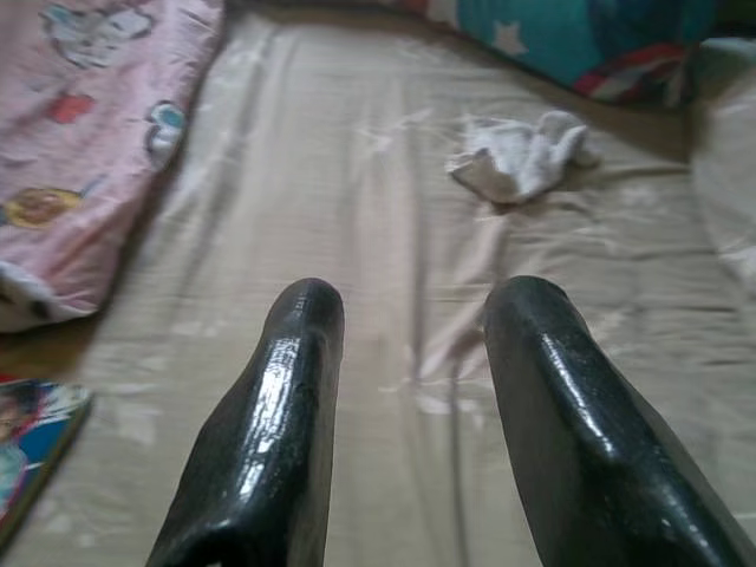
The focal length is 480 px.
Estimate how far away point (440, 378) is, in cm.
41.1
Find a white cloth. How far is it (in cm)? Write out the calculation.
Location: (513, 160)
Edge pixels: (446, 165), (597, 151)
Span in the image = sqrt((597 - 446)**2 + (165 - 151)**2) = 152 px
Real span ~ 20.2 cm
Distance from the camera = focal length * real span / span in the image = 480 * 20.2 / 152 = 63.8 cm
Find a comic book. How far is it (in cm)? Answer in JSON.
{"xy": [43, 414], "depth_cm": 37.6}
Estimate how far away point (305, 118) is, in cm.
67.5
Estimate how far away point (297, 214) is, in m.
0.55
